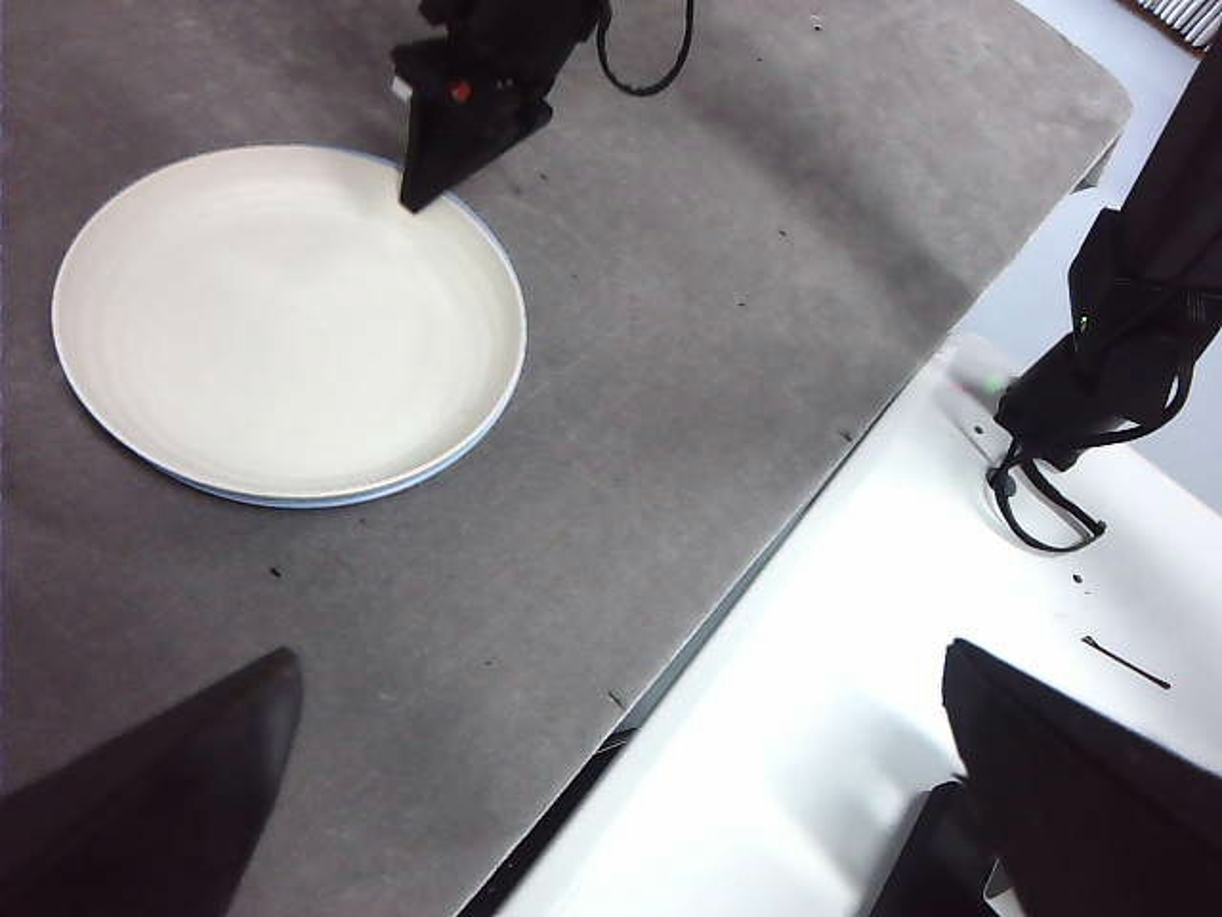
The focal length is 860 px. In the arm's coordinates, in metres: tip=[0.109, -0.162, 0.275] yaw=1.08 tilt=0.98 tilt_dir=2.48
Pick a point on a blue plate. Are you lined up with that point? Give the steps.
Blue plate: at (287, 497)
Going straight down, the gripper lands at: (455, 914)
Error right in the picture ≈ -0.093 m
Error up in the picture ≈ 0.157 m
Picture right, in the arm's axes = (cos(yaw), sin(yaw)) = (cos(1.08), sin(1.08)) = (0.471, 0.882)
Picture up, in the arm's axes = (-sin(yaw), cos(yaw)) = (-0.882, 0.471)
Move = error right · picture right + error up · picture up = -0.093 · (0.471, 0.882) + 0.157 · (-0.882, 0.471) = (-0.182, -0.008) m
Goal = tip + move = (0.109, -0.162) + (-0.182, -0.008) = (-0.073, -0.170) m
Length of the move = √((-0.182)² + (-0.008)²) = 0.182 m
Lined up (within 0.02 m)? 0.182 ≥ 0.02, so no
